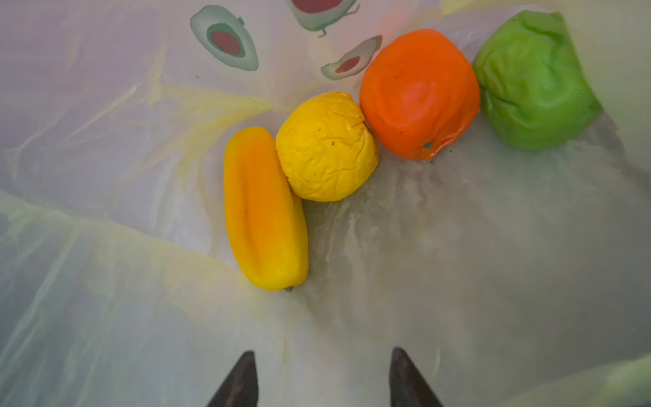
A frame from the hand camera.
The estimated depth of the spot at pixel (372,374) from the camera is 187 millimetres.
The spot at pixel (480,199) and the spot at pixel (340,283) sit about 109 millimetres from each other.
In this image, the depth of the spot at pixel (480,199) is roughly 207 millimetres.
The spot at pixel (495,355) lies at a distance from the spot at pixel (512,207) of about 86 millimetres.
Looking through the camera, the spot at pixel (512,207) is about 200 millimetres away.
